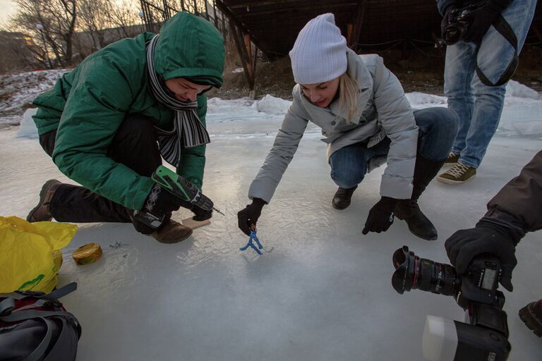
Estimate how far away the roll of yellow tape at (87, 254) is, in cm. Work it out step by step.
Opposite edges: (73, 260), (101, 247)
Actual size ≈ 10.5 cm
Size in pixels = √((101 - 73)² + (260 - 247)²) = 31 px
Focal length ≈ 300 px
Distance from the camera = focal length × actual size / size in pixels = 300 × 10.5 / 31 = 101.6 cm
